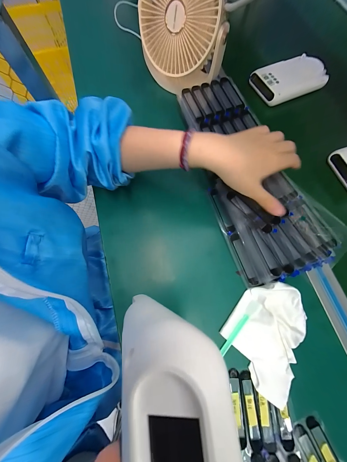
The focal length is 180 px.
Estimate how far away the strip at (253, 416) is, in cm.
23.0
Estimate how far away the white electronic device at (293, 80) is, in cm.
39.3
